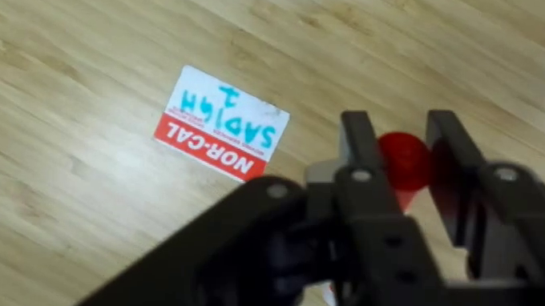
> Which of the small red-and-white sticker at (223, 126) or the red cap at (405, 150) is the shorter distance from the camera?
Going with the red cap.
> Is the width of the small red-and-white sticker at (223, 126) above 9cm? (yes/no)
No.
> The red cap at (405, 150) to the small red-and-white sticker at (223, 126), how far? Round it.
My estimate is 4in.
